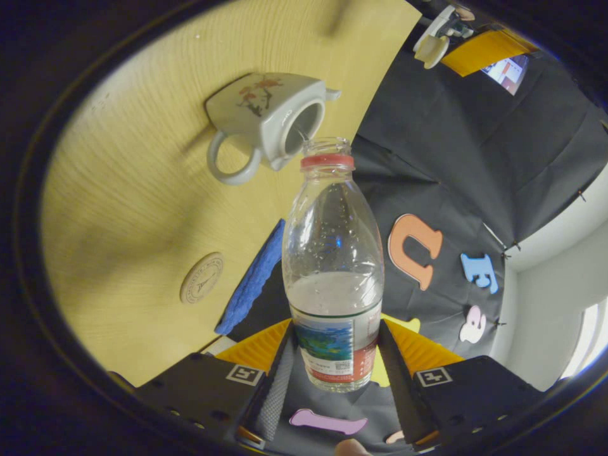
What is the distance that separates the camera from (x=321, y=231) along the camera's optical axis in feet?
0.33

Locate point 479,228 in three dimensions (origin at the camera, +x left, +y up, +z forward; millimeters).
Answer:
(-1201, 3, 1024)

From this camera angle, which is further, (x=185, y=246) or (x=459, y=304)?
(x=459, y=304)

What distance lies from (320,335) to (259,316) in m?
0.54

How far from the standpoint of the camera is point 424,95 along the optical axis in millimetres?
587

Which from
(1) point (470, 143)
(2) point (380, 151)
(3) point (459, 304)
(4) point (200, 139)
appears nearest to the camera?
(4) point (200, 139)

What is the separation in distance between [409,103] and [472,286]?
1136mm

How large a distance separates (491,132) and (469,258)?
2.788 ft

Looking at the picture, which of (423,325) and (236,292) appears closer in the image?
(236,292)

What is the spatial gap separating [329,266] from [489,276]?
146.0cm

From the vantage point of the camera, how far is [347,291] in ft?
0.32

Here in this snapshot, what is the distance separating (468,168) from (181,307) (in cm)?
124.3

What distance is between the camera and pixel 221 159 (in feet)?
0.69

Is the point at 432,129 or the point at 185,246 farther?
the point at 432,129

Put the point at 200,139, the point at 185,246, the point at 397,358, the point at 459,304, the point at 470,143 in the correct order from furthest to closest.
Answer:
the point at 459,304, the point at 470,143, the point at 185,246, the point at 200,139, the point at 397,358

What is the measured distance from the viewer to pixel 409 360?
0.226 feet

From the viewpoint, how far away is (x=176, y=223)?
20.4 cm

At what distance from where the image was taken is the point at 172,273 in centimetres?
23.6

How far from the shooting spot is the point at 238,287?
0.51m

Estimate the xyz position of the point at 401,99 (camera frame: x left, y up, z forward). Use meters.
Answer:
(-0.373, 0.628, 0.616)

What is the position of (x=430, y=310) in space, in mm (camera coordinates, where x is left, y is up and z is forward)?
(-531, -409, 687)

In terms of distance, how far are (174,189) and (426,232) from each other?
999mm

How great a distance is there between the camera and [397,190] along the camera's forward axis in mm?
904
